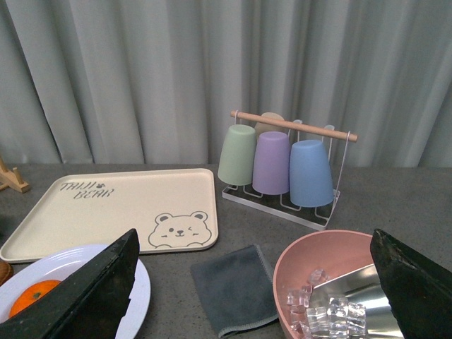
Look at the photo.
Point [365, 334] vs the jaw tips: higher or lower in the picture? Lower.
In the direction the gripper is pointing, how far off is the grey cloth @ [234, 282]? 21.3 centimeters.
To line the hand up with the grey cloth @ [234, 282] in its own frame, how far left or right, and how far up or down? Right: 0.4 centimeters / down: 29.1 centimeters.
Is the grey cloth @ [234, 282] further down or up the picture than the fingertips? Down.
